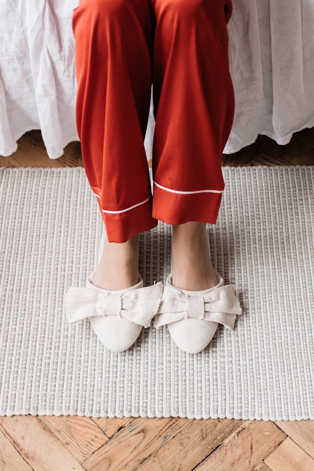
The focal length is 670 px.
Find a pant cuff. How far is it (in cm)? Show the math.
Pixel: (185, 206)
Edge pixels: (153, 205), (219, 207)
Size in pixels = sqrt((219 - 153)**2 + (207 - 205)**2) = 66 px
Real size ~ 11.5 cm
Depth = focal length * real size / size in pixels = 670 * 11.5 / 66 = 116.7 cm
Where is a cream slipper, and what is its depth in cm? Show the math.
Pixel: (114, 309)
Edge pixels: (65, 302), (154, 315)
Size in pixels = sqrt((154 - 65)**2 + (315 - 302)**2) = 90 px
Real size ~ 17.4 cm
Depth = focal length * real size / size in pixels = 670 * 17.4 / 90 = 129.5 cm
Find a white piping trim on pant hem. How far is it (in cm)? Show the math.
Pixel: (188, 191)
Edge pixels: (154, 184), (222, 192)
Size in pixels = sqrt((222 - 154)**2 + (192 - 184)**2) = 68 px
Real size ~ 11.7 cm
Depth = focal length * real size / size in pixels = 670 * 11.7 / 68 = 115.3 cm
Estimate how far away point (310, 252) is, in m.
1.434
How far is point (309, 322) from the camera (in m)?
1.355
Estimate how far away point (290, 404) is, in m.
1.277
